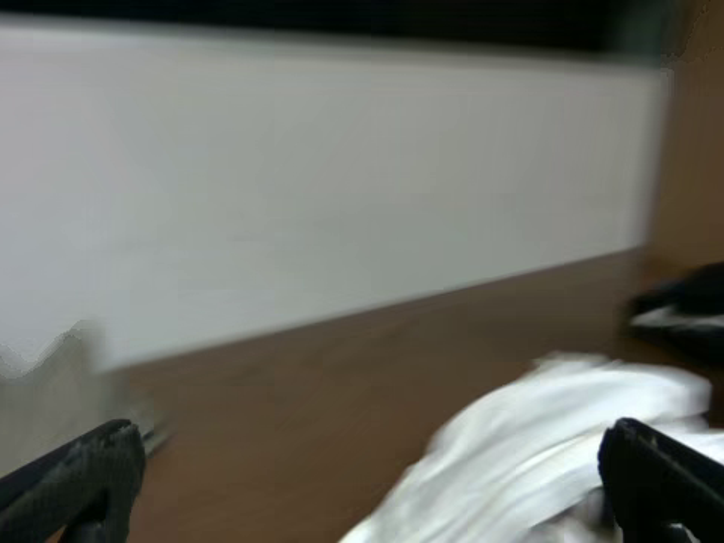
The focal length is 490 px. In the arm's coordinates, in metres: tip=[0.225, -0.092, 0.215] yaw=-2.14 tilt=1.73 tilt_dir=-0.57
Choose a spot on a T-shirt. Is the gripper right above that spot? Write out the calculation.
T-shirt: pixel (554, 453)
Where the gripper would land: below the picture
Gap right in the picture: about 0.117 m
Gap up in the picture: about 0.188 m
Picture right, in the arm's axes = (cos(yaw), sin(yaw)) = (cos(-2.14), sin(-2.14)) = (-0.539, -0.842)
Picture up, in the arm's axes = (-sin(yaw), cos(yaw)) = (0.842, -0.539)
Move = gap right * picture right + gap up * picture up = 0.117 * (-0.539, -0.842) + 0.188 * (0.842, -0.539) = (0.095, -0.200) m
Target = tip + move = (0.225, -0.092) + (0.095, -0.200) = (0.320, -0.292) m
Length of the move = sqrt(0.095^2 + (-0.200)^2) = 0.221 m
Lined up (within 0.02 m)? 0.221 >= 0.02, so no
